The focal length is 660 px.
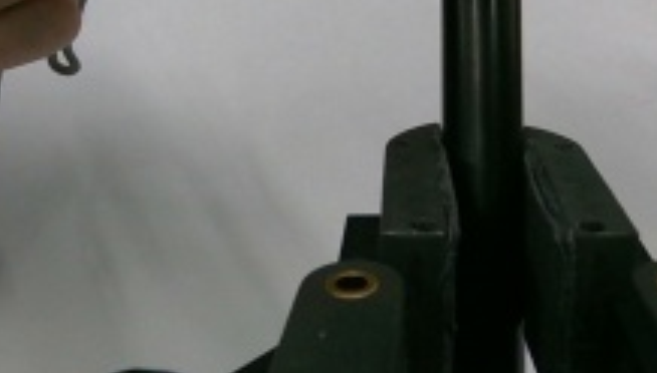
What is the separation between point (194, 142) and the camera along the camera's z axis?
27.7cm

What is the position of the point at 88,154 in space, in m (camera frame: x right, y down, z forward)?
(-0.094, -0.013, 0.277)

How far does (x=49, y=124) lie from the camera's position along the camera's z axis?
0.956ft

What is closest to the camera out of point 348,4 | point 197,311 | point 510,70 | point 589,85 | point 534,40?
point 510,70

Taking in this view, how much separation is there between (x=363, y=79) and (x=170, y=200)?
10.0cm

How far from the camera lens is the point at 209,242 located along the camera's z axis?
0.242 m

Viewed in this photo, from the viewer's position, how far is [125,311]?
22.6 centimetres

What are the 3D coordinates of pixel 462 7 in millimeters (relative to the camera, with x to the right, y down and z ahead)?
(16, -22, 76)

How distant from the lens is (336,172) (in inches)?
10.20

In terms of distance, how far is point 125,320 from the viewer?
0.223 metres

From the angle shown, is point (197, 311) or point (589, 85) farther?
point (589, 85)

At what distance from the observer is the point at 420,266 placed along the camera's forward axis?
7.0 centimetres

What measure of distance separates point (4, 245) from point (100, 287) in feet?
0.141

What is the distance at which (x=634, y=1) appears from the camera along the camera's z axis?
32.6cm

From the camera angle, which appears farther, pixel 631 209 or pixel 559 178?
pixel 631 209

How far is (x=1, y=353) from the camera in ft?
0.721

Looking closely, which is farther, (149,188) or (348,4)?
(348,4)

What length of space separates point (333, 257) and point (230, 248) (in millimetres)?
36

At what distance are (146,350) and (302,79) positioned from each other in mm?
138

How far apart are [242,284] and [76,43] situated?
17.2 cm

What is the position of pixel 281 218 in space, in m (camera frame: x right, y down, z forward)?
(-0.016, 0.011, 0.246)

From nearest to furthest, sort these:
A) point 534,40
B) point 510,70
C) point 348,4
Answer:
1. point 510,70
2. point 534,40
3. point 348,4
